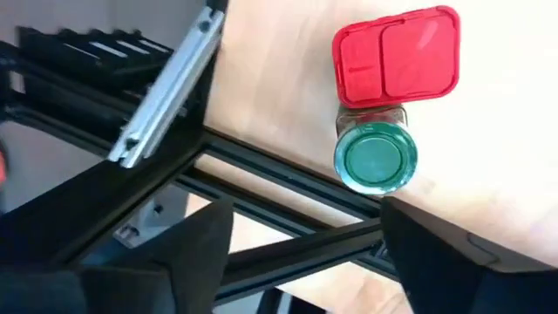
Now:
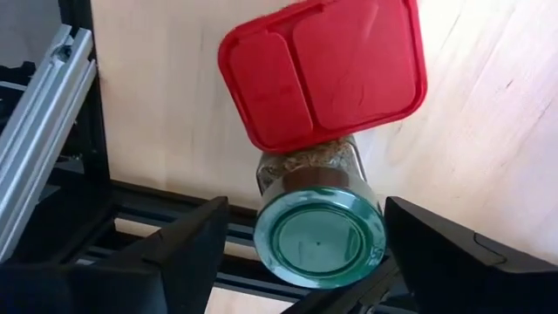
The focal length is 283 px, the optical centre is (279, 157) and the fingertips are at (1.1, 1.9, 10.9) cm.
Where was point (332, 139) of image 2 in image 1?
[391, 105]
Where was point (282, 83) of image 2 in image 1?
[369, 63]
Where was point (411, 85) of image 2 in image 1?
[448, 76]
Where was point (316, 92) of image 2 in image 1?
[388, 71]
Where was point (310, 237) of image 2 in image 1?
[370, 157]
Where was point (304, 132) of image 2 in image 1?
[375, 96]
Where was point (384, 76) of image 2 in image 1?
[433, 68]
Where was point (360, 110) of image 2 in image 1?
[414, 87]
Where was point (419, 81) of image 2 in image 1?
[454, 75]
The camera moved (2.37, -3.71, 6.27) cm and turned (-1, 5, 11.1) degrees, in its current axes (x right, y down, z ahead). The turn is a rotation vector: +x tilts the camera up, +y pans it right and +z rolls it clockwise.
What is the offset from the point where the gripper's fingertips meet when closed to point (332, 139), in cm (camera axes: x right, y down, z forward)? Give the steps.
Match in image 1: (391, 105)
Lens distortion: small
Without the rotation = (391, 105) rotated by (1, -5, -11.1) degrees = (352, 84)
Parallax in y = 84 - 139 = -55 px
Pixels from centre = 84 - 157 = -73 px
Depth = (focal length * move down - pixels from centre * move ahead) / parallax = (283 * (-3.71) - (-73) * 6.27) / (-55) = (-1049.93 - (-457.71)) / (-55) = -592.22 / (-55) = 10.8 cm
Right of the camera = (x - centre x) * depth / focal length = (332 - 279) * 10.8 / 283 = 2.0 cm
Down from the camera = (y - centre y) * depth / focal length = (139 - 157) * 10.8 / 283 = -0.7 cm
From the fingertips = (right, down, depth) - fingertips = (2.0, -0.7, 10.8) - (1.1, 1.9, 10.9) = (0.9, -2.6, -0.1) cm
Would the fingertips close on that exact spot? no
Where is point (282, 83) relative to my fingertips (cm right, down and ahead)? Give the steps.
Match in image 1: (369, 63)
Lens distortion: small
Without the rotation = (369, 63) rotated by (1, -5, -11.1) degrees = (323, 46)
Parallax in x = 323 - 282 = 41 px
Pixels from centre = 323 - 279 = 44 px
Depth = (focal length * move right - pixels from centre * move ahead) / parallax = (283 * 2.37 - 44 * 6.27) / 41 = (670.71 - 275.88) / 41 = 394.83 / 41 = 9.6 cm
Right of the camera = (x - centre x) * depth / focal length = (282 - 279) * 9.6 / 283 = 0.1 cm
Down from the camera = (y - centre y) * depth / focal length = (83 - 157) * 9.6 / 283 = -2.5 cm
From the fingertips = (right, down, depth) - fingertips = (0.1, -2.5, 9.6) - (1.1, 1.9, 10.9) = (-1.0, -4.4, -1.3) cm
Would the fingertips close on that exact spot? no
